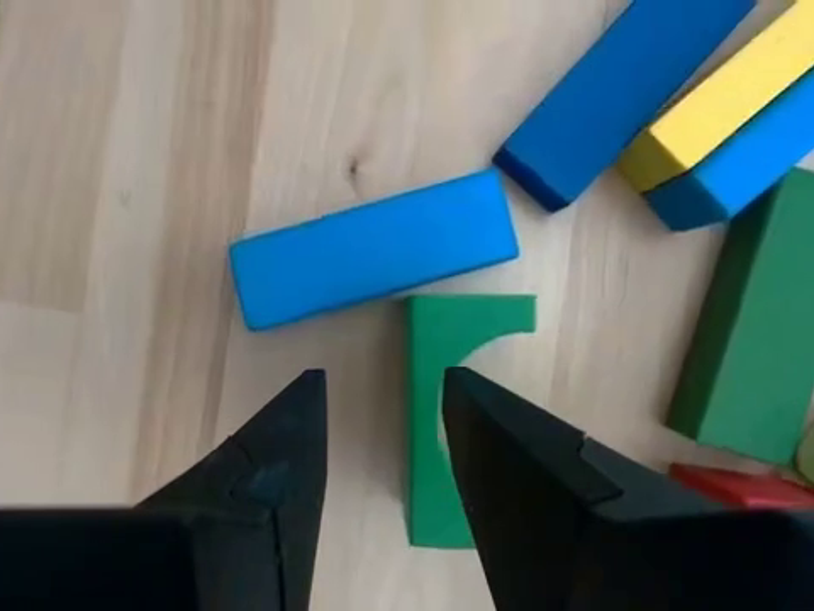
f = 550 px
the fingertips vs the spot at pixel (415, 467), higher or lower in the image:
higher
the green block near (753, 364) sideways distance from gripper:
10 centimetres right
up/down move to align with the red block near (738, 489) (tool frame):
3 centimetres down
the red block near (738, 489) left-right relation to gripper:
right
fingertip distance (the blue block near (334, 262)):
5 centimetres
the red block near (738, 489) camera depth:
13 centimetres
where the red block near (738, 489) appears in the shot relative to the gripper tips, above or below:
below
